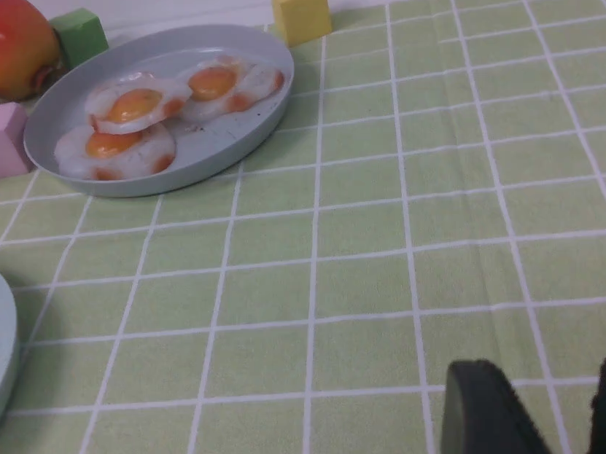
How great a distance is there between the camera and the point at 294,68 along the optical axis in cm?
47.6

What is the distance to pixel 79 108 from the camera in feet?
1.58

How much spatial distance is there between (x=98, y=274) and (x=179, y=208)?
0.06 metres

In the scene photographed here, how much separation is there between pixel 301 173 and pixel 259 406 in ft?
0.51

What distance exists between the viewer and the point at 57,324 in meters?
0.33

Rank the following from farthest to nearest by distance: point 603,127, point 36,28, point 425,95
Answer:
point 36,28
point 425,95
point 603,127

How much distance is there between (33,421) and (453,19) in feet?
1.25

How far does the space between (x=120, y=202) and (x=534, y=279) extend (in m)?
0.24

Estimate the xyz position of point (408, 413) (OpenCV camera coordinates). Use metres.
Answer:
(0.041, 0.073, 0.259)

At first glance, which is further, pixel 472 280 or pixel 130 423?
pixel 472 280

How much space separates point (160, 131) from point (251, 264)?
143 millimetres

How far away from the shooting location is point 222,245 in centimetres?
35.1

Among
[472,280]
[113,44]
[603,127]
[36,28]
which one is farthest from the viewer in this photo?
[113,44]

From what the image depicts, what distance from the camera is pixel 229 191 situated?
38.5 centimetres

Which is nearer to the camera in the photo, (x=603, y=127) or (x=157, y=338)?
(x=157, y=338)

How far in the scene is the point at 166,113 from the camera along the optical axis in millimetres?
429

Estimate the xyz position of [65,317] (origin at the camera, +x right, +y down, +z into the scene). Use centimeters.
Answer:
(-12.1, 4.6, 33.3)

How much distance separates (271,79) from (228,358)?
224 mm

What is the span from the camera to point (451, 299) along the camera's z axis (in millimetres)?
296

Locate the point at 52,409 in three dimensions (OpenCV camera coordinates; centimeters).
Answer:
(-11.3, 8.2, 29.2)

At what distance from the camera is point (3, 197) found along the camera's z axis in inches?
16.72

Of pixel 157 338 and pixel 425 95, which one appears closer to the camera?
pixel 157 338

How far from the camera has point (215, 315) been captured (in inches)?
12.42
